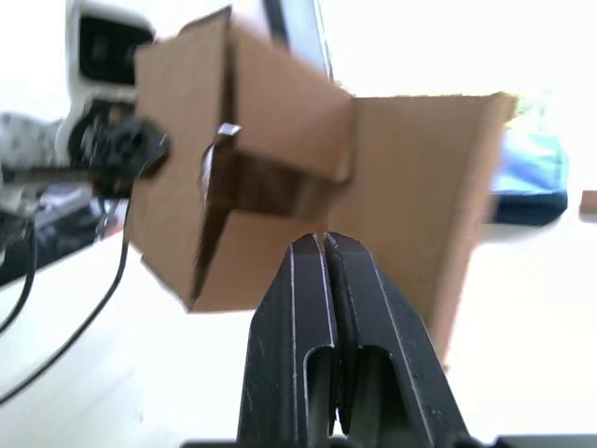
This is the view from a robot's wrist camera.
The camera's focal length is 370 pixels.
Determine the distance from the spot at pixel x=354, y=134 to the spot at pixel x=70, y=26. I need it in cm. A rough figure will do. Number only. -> 16
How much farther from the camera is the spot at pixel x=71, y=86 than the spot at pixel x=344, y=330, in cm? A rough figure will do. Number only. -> 13
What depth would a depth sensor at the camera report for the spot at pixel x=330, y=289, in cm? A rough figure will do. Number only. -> 7
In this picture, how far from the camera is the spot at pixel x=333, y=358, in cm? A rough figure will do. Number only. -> 6
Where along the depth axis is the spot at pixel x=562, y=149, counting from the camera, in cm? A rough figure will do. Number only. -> 49
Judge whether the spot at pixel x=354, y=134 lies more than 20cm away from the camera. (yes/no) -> no
